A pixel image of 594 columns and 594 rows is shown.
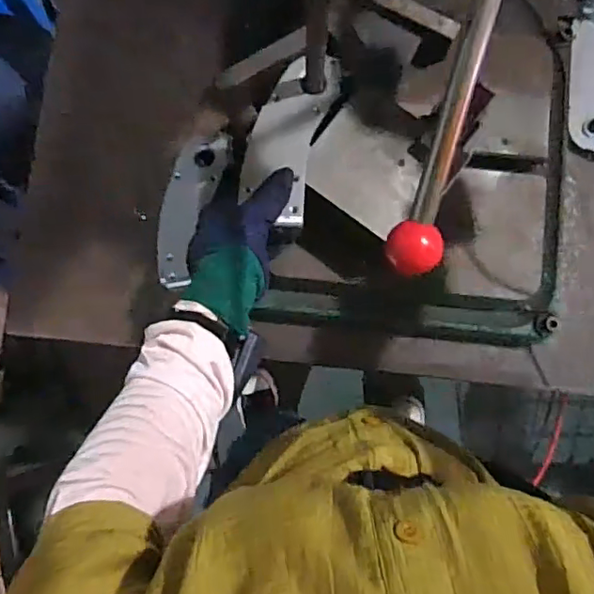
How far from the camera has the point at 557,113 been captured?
65.7cm

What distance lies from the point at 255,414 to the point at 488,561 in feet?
3.686

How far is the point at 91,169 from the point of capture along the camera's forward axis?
0.676m

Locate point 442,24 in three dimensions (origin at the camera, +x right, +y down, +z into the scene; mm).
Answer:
(148, -277, 572)

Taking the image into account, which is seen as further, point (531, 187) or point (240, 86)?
point (531, 187)

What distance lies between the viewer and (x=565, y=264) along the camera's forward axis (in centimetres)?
68.4

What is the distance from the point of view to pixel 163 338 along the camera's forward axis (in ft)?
1.448

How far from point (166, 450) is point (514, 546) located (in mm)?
236

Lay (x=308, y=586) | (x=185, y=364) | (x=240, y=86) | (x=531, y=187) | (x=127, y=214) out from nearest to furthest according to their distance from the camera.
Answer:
(x=308, y=586), (x=185, y=364), (x=240, y=86), (x=531, y=187), (x=127, y=214)

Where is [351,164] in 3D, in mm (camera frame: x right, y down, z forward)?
(53, -126, 538)

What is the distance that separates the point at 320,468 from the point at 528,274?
1.093 ft

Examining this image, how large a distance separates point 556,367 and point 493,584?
1.704 ft

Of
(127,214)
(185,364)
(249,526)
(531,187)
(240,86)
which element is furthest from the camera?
(127,214)

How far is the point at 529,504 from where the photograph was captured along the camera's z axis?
0.913 feet

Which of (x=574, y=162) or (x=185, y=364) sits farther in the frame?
(x=574, y=162)

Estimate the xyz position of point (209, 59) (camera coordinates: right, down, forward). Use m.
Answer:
(-0.111, -0.298, 0.705)

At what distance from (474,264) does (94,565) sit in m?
0.469

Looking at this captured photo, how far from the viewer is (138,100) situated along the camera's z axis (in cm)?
68.8

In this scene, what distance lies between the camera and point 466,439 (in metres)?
1.352

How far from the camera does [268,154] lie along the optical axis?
534mm

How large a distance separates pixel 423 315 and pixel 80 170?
44.0 cm

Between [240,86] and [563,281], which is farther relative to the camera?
[563,281]

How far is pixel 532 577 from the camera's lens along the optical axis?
0.789 ft
